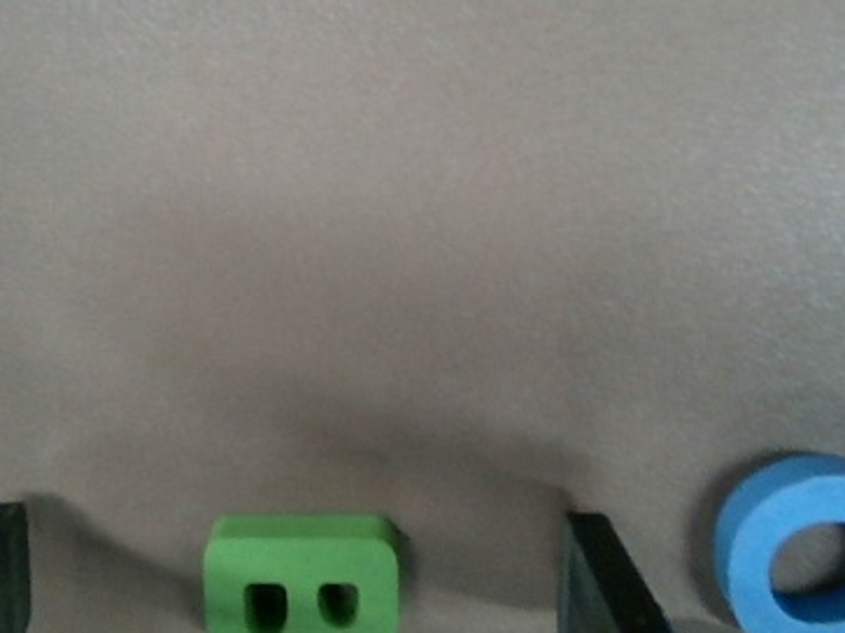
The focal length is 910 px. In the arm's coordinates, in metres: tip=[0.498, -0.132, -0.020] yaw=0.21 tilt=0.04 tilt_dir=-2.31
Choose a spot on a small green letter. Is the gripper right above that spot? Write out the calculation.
Small green letter: pixel (301, 587)
Where the gripper would land: (295, 553)
Error right in the picture ≈ 0.003 m
Error up in the picture ≈ 0.005 m (measured parallel to the ground, though from here the point appears below the landing spot)
Picture right, in the arm's axes = (cos(yaw), sin(yaw)) = (cos(0.21), sin(0.21)) = (0.978, 0.208)
Picture up, in the arm's axes = (-sin(yaw), cos(yaw)) = (-0.208, 0.978)
Move = error right × picture right + error up × picture up = 0.003 × (0.978, 0.208) + 0.005 × (-0.208, 0.978) = (0.002, 0.006) m
New position = tip + move = (0.498, -0.132) + (0.002, 0.006) = (0.500, -0.126) m
Length of the move = √(0.002² + 0.006²) = 0.006 m
Lined up (within 0.02 m)? 0.006 < 0.02, so yes
